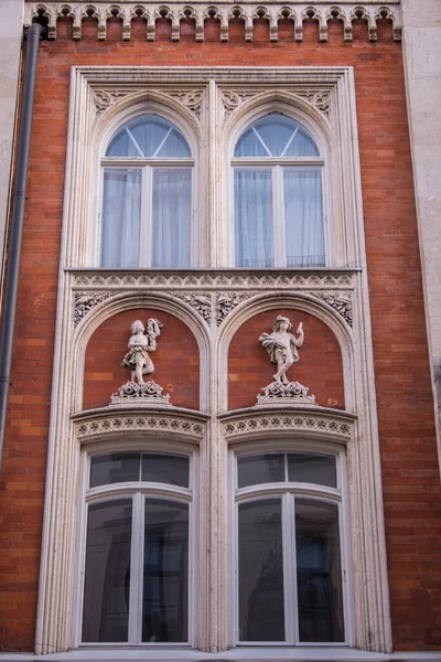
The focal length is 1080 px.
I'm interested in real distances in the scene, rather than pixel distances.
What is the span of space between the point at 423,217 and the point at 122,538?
5885mm

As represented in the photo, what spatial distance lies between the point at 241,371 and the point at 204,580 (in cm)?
279

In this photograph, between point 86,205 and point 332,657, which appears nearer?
point 332,657

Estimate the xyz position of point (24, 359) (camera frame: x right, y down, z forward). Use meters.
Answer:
(-2.55, 0.37, 14.14)

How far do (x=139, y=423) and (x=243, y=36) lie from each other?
652cm

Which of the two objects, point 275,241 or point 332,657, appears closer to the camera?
point 332,657

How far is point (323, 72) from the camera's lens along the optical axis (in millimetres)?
16250

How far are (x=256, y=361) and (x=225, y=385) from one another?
0.54 meters

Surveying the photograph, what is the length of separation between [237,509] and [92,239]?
14.8 feet

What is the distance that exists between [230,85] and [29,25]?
10.5ft

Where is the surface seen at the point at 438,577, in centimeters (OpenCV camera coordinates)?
(257, 291, 1280)

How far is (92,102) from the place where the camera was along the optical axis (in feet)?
53.3

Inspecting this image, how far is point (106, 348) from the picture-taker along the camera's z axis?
47.1ft

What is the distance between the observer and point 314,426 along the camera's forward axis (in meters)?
13.7

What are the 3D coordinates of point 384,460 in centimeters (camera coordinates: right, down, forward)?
(204, 161, 1348)

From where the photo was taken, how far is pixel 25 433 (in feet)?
44.8

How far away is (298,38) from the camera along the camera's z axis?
16562mm

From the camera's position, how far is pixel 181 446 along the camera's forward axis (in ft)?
45.4

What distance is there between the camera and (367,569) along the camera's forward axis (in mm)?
12867

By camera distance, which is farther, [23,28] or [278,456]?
[23,28]

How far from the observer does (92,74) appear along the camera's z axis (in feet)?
53.4
